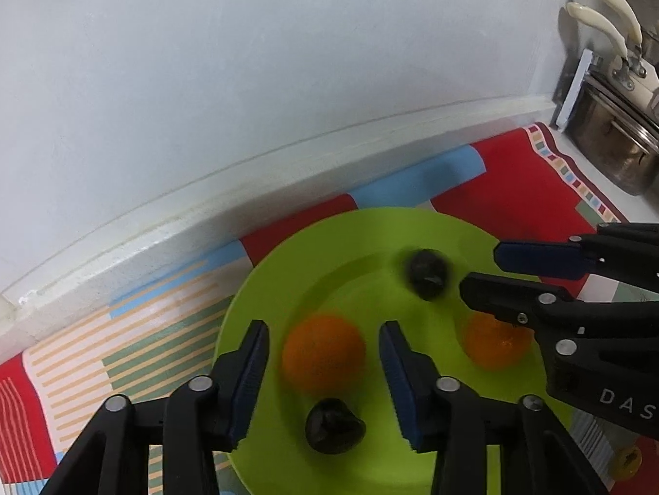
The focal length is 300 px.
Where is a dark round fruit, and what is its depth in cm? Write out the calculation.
Location: (427, 273)
Edges: (415, 250), (439, 297)
Span in pixels = √((439 − 415)² + (297 − 250)²) = 53 px
Physical span ≈ 3.3 cm
Depth = focal length × physical span / span in pixels = 300 × 3.3 / 53 = 18.7 cm
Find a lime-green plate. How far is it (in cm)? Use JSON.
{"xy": [376, 482], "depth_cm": 11.8}
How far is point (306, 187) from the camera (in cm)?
20.1
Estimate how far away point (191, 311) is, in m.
0.17
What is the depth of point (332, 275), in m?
0.18
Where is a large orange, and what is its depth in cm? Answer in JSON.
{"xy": [324, 353], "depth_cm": 13.8}
